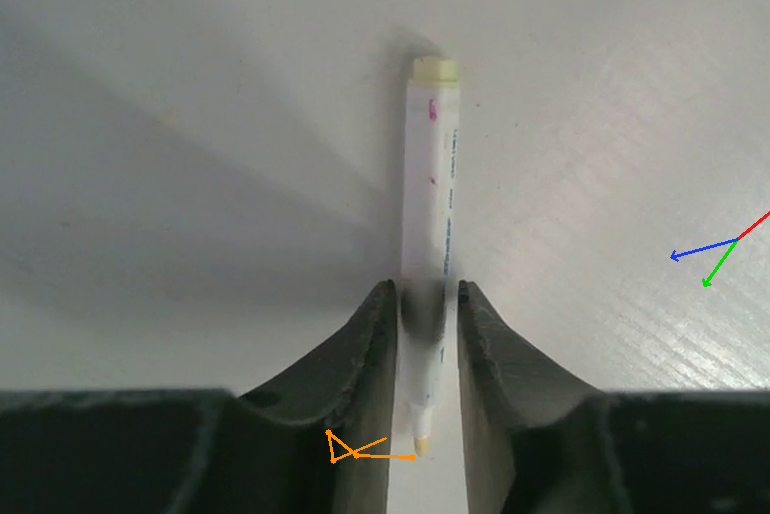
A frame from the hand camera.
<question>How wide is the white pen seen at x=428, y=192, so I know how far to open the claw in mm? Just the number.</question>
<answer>14</answer>
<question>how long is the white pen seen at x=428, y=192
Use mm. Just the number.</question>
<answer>113</answer>
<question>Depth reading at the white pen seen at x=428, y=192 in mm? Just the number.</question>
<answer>139</answer>
